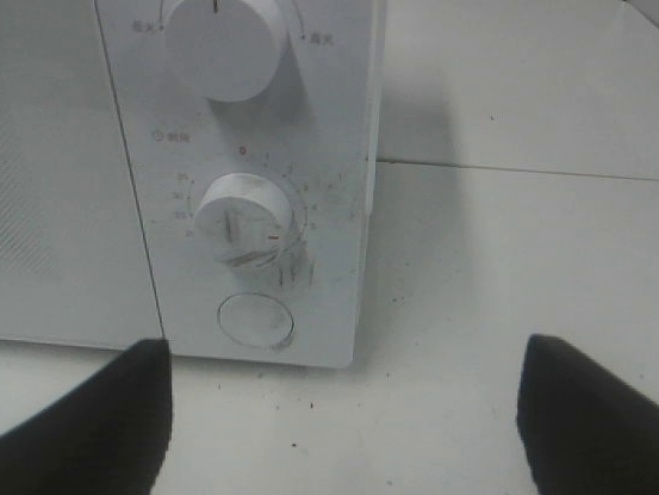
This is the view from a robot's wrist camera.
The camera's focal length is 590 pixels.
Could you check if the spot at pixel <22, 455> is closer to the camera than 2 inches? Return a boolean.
false
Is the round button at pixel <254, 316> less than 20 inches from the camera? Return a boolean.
true
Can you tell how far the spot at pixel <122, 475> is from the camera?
about 3.8 inches
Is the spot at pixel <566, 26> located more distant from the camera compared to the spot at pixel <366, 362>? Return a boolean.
true
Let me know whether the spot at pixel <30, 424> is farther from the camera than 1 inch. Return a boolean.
true
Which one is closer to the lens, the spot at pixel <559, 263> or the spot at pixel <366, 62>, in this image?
the spot at pixel <366, 62>
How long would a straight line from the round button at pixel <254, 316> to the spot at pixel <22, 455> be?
about 8.1 inches
